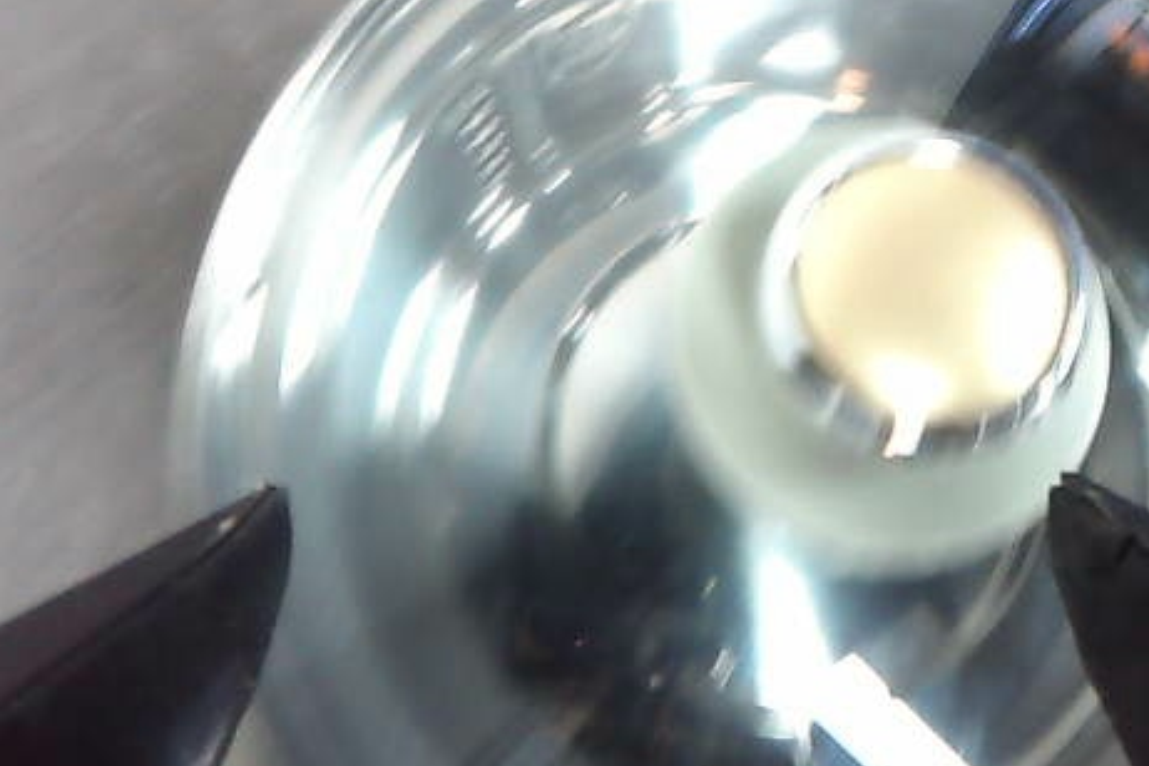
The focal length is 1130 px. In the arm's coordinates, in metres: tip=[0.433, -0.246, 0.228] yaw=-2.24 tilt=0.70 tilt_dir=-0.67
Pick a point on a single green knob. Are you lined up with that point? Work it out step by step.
Single green knob: pixel (913, 346)
Going straight down, the gripper lands at: (680, 622)
Error right in the image ≈ 0.034 m
Error up in the image ≈ 0.027 m
Image right, in the arm's axes = (cos(yaw), sin(yaw)) = (cos(-2.24), sin(-2.24)) = (-0.620, -0.784)
Image up, in the arm's axes = (-sin(yaw), cos(yaw)) = (0.784, -0.620)
Move = error right × image right + error up × image up = 0.034 × (-0.620, -0.784) + 0.027 × (0.784, -0.620) = (0.000, -0.043) m
New position = tip + move = (0.433, -0.246) + (0.000, -0.043) = (0.433, -0.289) m
Distance to move = √(0.000² + (-0.043)²) = 0.043 m
Lined up (within 0.02 m)? 0.043 ≥ 0.02, so no
